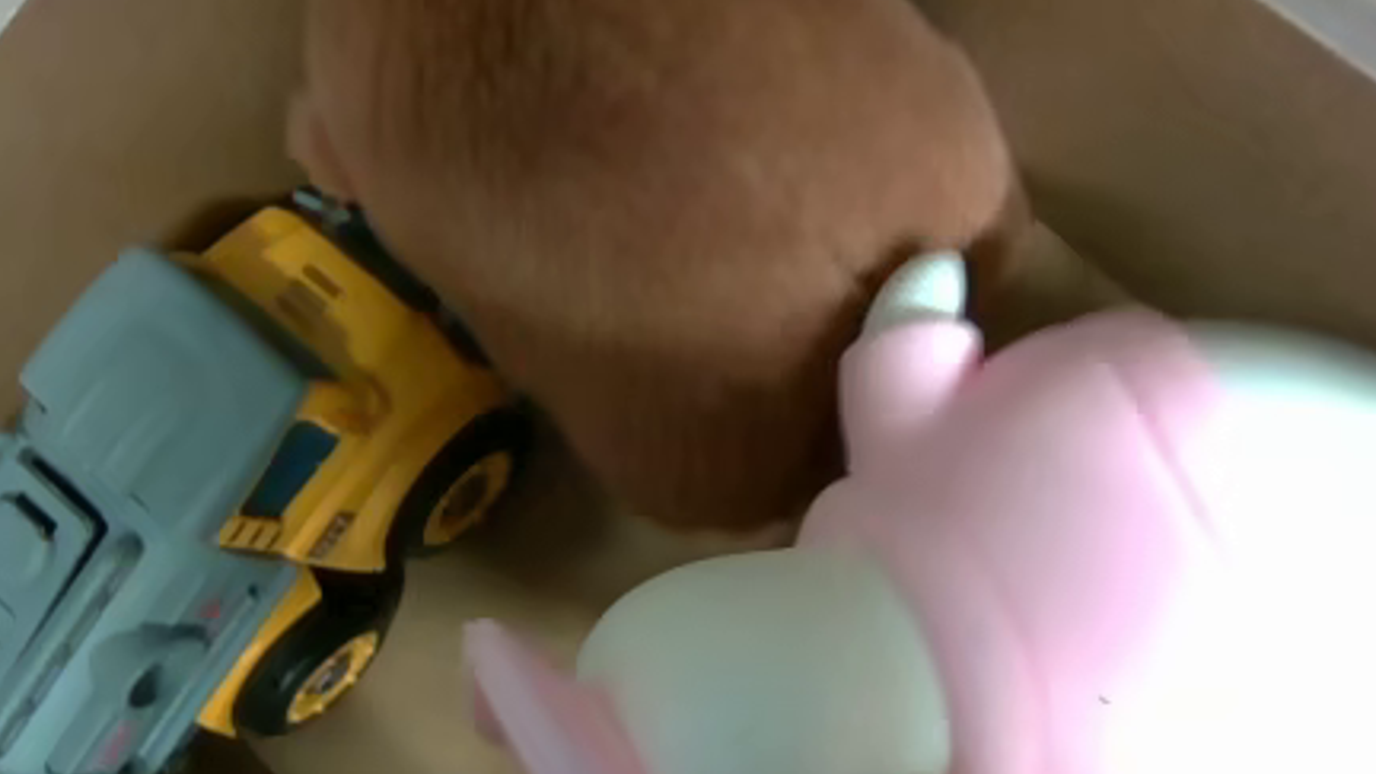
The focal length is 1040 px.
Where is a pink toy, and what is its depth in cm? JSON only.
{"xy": [1113, 632], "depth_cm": 9.1}
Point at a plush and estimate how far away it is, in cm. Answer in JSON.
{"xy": [651, 129], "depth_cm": 11.8}
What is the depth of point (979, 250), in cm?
12.7
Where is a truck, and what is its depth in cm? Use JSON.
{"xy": [135, 600], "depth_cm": 15.0}
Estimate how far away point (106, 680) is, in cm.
15.3
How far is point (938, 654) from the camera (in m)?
0.092
